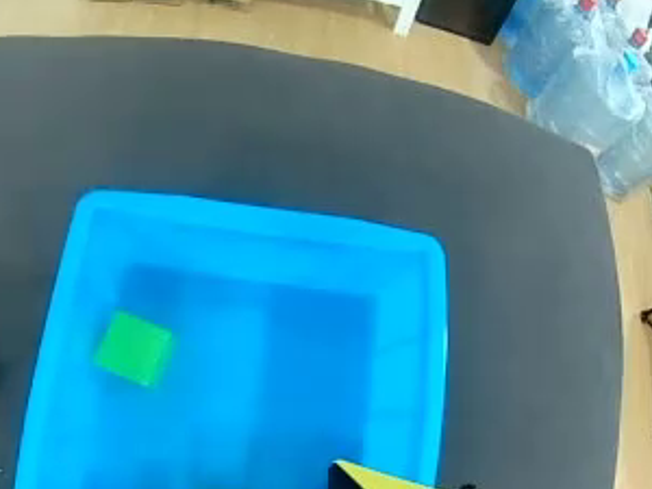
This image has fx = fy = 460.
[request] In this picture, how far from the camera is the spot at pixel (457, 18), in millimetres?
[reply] 1416 millimetres.
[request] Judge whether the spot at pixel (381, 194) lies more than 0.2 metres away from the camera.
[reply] Yes.
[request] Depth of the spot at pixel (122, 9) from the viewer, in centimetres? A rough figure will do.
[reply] 126 centimetres.
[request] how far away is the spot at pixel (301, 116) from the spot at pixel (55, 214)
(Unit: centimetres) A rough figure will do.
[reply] 18 centimetres.
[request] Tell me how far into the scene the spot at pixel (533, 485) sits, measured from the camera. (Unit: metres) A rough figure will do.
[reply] 0.26 metres.
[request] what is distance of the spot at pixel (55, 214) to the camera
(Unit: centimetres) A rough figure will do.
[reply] 25 centimetres.
